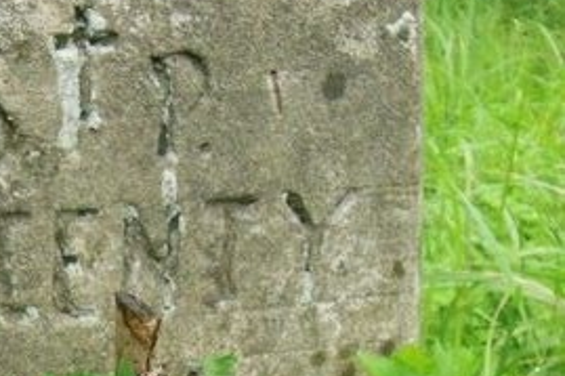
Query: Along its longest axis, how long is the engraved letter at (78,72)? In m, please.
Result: I'd put the engraved letter at (78,72) at 0.085 meters.
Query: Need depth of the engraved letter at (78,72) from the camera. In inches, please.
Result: It's about 54.3 inches away.
